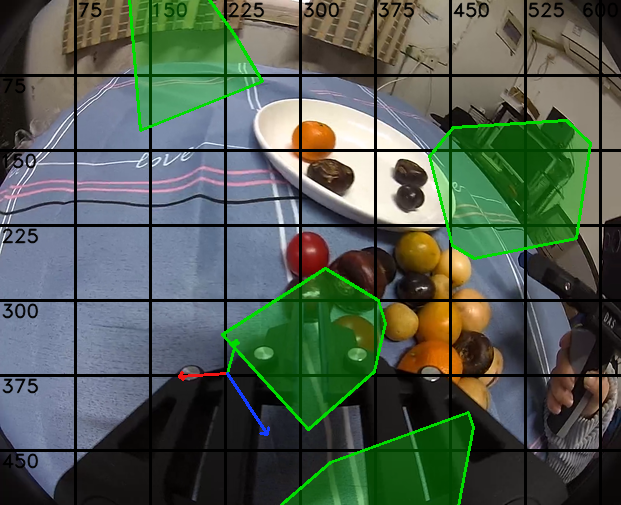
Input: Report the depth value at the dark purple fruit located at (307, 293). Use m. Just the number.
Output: 0.136
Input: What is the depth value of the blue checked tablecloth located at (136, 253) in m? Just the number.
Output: 0.129
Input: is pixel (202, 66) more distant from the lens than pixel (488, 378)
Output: Yep
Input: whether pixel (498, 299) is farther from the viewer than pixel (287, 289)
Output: Yep
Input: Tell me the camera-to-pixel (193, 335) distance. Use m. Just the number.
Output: 0.114
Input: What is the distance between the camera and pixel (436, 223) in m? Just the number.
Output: 0.205
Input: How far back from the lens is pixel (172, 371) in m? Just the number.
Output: 0.099
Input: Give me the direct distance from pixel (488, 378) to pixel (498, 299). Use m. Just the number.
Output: 0.117
